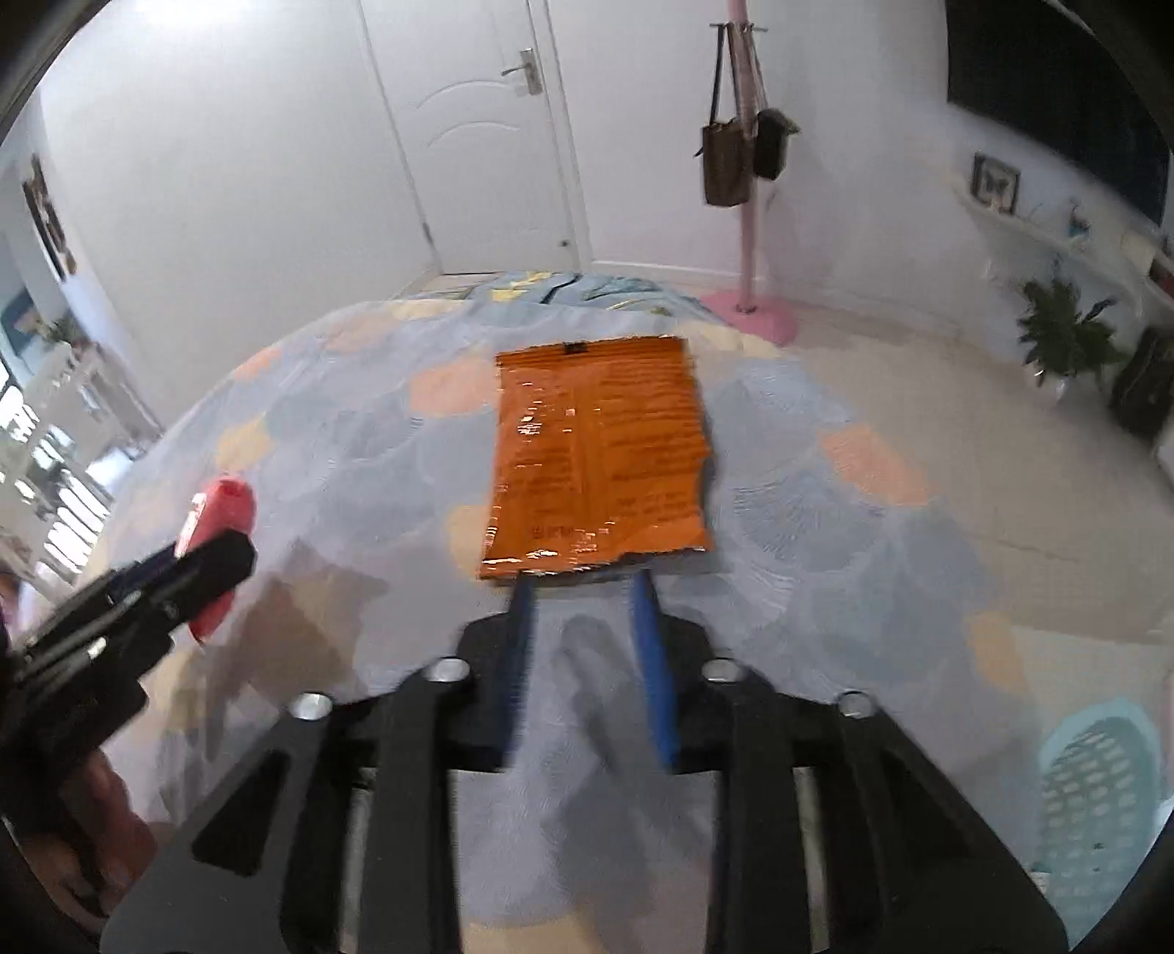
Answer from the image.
Q: Should someone behind the camera, looking the same way, grab the pink coat stand at 768,319 with their left or right hand to avoid reaching across their body?
A: right
Q: From which side should air be blown at the pink coat stand at 768,319 to move it away from the photo's middle, left or right?
A: left
